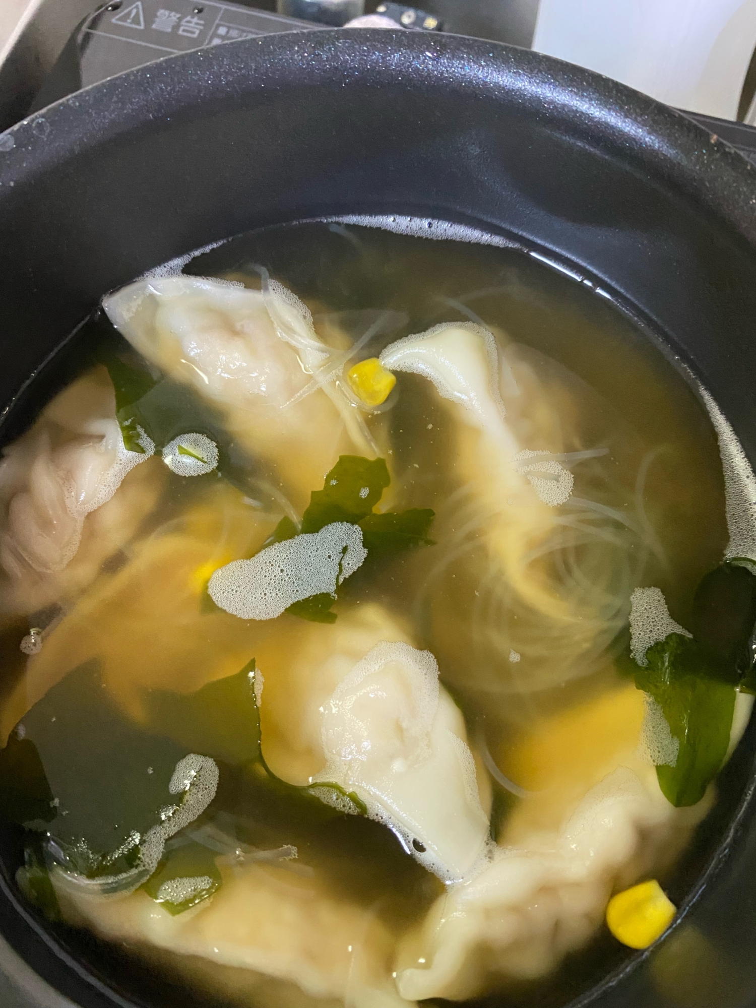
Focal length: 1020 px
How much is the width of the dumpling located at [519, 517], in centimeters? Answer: About 3.6 centimeters across.
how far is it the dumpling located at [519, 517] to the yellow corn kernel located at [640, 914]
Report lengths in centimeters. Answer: My estimate is 7.4 centimeters.
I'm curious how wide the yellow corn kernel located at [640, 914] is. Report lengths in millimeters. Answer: Roughly 10 millimeters.
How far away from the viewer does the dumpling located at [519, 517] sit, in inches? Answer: Looks like 7.8 inches.
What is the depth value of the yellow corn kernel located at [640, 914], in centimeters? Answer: I'd estimate 17.4 centimeters.
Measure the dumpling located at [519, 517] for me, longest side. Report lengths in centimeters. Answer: Around 7.1 centimeters, longest side.
